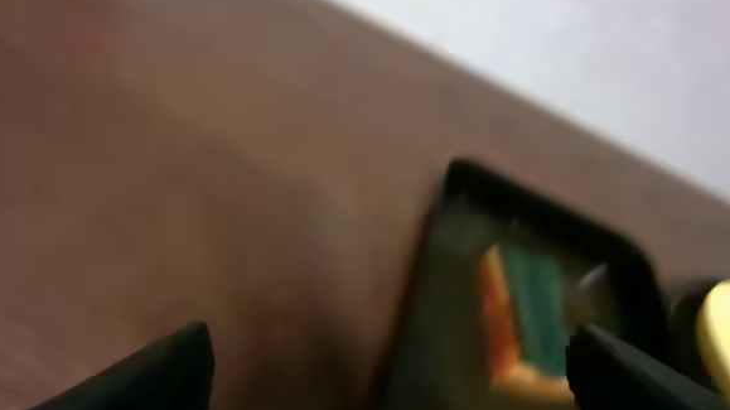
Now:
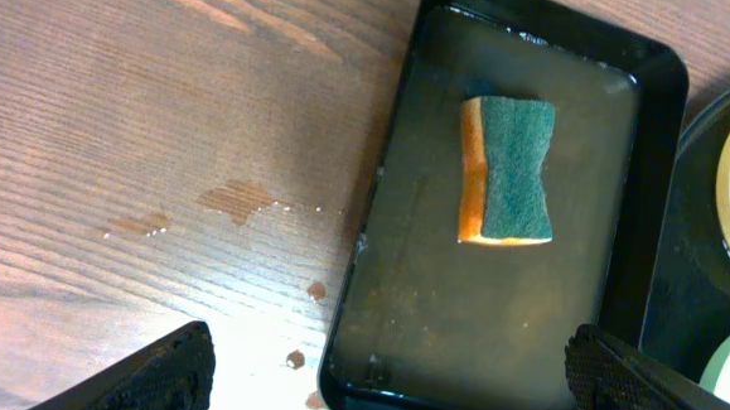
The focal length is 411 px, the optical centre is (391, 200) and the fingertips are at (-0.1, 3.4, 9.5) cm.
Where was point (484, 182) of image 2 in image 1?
[512, 315]
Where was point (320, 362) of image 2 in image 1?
out of view
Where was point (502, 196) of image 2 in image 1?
[533, 326]
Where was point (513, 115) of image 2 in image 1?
[526, 263]
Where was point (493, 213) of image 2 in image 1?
[529, 340]
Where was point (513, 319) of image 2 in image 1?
out of view
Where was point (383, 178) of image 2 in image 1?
[411, 330]
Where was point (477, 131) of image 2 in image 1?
[496, 275]
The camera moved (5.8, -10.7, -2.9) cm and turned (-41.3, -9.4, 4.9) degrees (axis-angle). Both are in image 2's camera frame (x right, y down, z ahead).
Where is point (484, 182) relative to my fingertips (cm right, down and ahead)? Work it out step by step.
Match in image 1: (512, 315)
Lens distortion: small
Corrected for the turn = (512, 315) rotated by (41.3, 9.4, -4.9) degrees = (603, -18)
Shift in y = -18 - 182 = -200 px
Pixels from centre = -18 - 200 = -218 px
Depth = (focal length * move down - pixels from centre * move ahead) / shift = (411 * (-10.7) - (-218) * (-2.9)) / (-200) = (-4397.7 - 632.2) / (-200) = -5029.9 / (-200) = 25.1 cm
Right of the camera = (x - centre x) * depth / focal length = (484 - 391) * 25.1 / 411 = 5.7 cm
Down from the camera = (y - centre y) * depth / focal length = (182 - 200) * 25.1 / 411 = -1.1 cm
Offset = (right, down, depth) - fingertips = (5.7, -1.1, 25.1) - (-0.1, 3.4, 9.5) = (5.8, -4.5, 15.6) cm
Is that point where the fingertips would close? no
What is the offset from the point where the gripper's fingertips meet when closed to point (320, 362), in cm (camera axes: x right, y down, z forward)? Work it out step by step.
Match in image 1: out of view, so can't triangulate
Estimated depth ~ 23.4 cm
Right of the camera = (x - centre x) * depth / focal length = (320 - 391) * 23.4 / 411 = -4.0 cm
Down from the camera = (y - centre y) * depth / focal length = (362 - 200) * 23.4 / 411 = 9.2 cm
Offset = (right, down, depth) - fingertips = (-4.0, 9.2, 23.4) - (-0.1, 3.4, 9.5) = (-3.9, 5.8, 13.9) cm
Is that point where the fingertips would close? no
